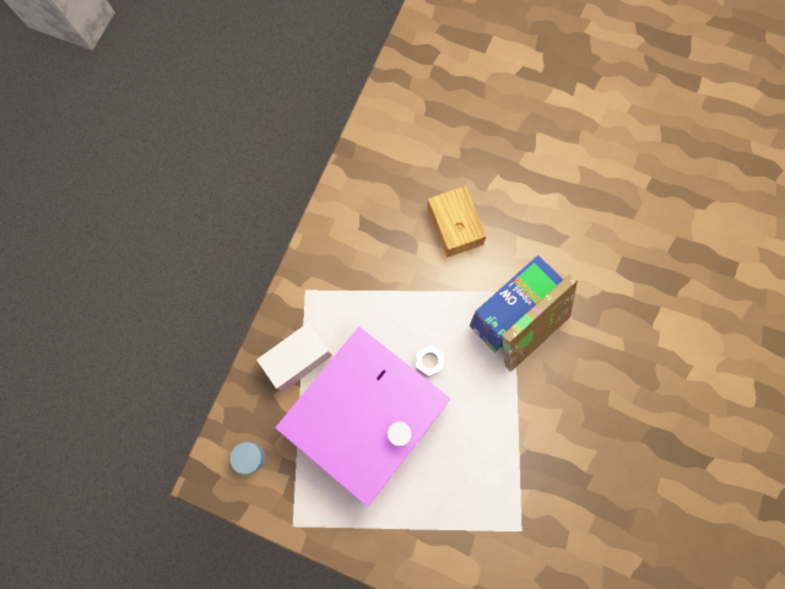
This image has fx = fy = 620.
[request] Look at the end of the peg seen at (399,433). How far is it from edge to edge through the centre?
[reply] 0.025 m
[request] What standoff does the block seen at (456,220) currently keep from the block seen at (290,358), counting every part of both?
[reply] 0.192 m
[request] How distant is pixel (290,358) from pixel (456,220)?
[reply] 0.268 m
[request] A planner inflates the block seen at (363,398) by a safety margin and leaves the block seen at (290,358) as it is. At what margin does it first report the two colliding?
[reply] 0.013 m
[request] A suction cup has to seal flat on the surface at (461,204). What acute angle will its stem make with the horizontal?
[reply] 90°
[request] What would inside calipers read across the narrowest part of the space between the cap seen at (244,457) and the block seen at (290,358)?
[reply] 0.069 m
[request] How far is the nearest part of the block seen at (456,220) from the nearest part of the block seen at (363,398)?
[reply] 0.146 m
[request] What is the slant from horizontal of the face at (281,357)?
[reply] 0°
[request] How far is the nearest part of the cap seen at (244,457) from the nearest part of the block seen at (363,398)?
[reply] 0.035 m
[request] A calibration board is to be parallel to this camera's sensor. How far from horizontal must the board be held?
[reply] 14°
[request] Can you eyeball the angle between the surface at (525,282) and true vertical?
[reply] 90°
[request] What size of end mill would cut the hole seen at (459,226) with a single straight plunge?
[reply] 0.012 m
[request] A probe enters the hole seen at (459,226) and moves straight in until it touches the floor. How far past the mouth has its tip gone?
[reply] 0.007 m
